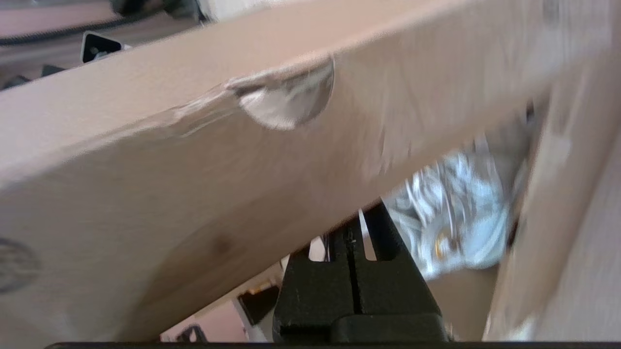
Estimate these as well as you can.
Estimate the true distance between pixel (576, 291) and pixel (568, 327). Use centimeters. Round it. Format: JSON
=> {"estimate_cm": 5}
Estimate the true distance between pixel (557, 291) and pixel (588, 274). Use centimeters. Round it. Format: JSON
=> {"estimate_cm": 5}
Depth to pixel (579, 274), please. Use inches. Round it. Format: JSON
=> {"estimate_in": 12}
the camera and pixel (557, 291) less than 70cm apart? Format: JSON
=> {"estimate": true}
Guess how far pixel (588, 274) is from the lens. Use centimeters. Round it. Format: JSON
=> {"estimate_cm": 31}
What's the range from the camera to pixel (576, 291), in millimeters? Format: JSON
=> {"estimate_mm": 326}
